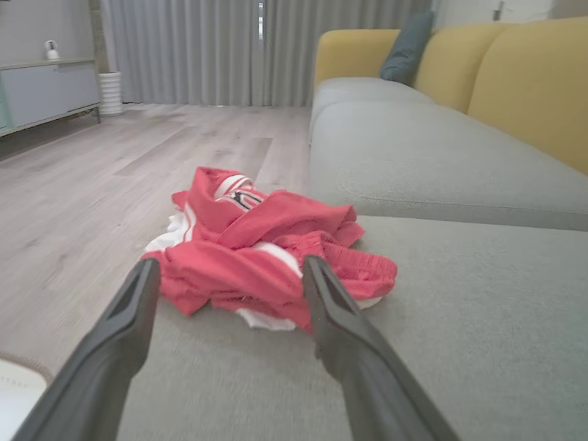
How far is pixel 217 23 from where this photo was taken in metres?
3.504

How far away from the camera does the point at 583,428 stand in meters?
0.243

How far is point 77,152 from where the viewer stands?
2.041 m

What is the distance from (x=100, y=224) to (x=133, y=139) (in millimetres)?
1326

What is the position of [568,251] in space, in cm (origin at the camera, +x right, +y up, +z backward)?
(30.8, -3.6, -45.3)

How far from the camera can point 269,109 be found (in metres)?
3.663

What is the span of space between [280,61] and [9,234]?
123.53 inches

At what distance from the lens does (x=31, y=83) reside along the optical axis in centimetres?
198.4

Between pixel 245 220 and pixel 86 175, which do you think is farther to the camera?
pixel 86 175

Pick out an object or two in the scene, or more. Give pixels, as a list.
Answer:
- garment [264,250]

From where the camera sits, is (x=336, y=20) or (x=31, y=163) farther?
(x=336, y=20)

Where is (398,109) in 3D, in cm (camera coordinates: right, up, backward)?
(37.7, 41.1, -142.2)

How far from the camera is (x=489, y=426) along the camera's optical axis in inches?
9.46

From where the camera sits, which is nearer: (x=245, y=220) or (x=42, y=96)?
(x=245, y=220)

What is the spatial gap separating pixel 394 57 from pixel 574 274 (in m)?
2.349

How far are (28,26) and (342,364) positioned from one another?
3.315 m

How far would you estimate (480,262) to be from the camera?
16.23 inches

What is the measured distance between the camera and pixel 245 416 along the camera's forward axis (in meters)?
0.230
